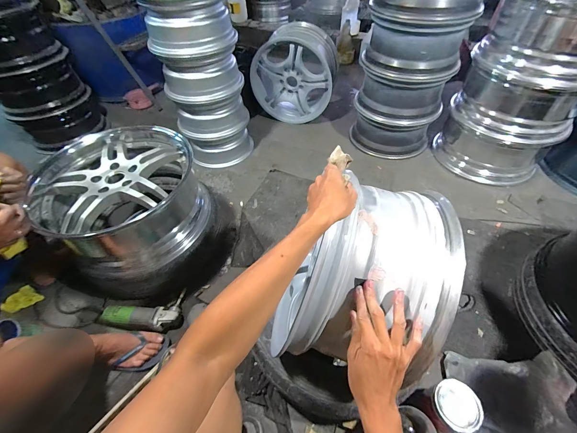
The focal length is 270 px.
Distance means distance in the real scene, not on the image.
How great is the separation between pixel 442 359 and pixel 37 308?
1.36 meters

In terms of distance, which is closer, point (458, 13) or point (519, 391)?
point (519, 391)

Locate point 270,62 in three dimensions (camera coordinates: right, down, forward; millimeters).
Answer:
(-97, -843, 1483)

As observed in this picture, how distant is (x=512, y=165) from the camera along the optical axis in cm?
124.4

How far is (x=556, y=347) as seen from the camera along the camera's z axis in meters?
0.72

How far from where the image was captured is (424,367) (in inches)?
17.68

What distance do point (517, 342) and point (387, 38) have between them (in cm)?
118.4

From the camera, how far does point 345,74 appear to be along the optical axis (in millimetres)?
1982

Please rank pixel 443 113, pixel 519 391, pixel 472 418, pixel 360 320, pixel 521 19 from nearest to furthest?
pixel 360 320 → pixel 472 418 → pixel 519 391 → pixel 521 19 → pixel 443 113

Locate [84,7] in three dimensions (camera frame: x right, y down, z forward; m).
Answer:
(-1.268, -1.296, 1.684)

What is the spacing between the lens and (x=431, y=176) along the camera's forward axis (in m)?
1.35

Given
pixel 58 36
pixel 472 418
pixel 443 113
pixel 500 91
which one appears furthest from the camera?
pixel 58 36

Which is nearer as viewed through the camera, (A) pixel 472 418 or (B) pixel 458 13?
(A) pixel 472 418

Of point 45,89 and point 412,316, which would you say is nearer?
point 412,316

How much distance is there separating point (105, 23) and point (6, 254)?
5.644 ft

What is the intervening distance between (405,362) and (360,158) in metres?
1.15

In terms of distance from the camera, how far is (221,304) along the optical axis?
0.33 meters

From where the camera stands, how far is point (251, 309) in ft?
1.10

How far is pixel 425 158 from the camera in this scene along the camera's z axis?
143.1 cm

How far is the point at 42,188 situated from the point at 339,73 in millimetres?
1877

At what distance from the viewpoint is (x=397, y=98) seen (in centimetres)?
128.2

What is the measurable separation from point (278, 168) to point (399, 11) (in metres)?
0.81

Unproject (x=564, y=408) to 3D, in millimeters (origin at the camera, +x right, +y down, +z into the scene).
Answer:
(642, 447, 628)
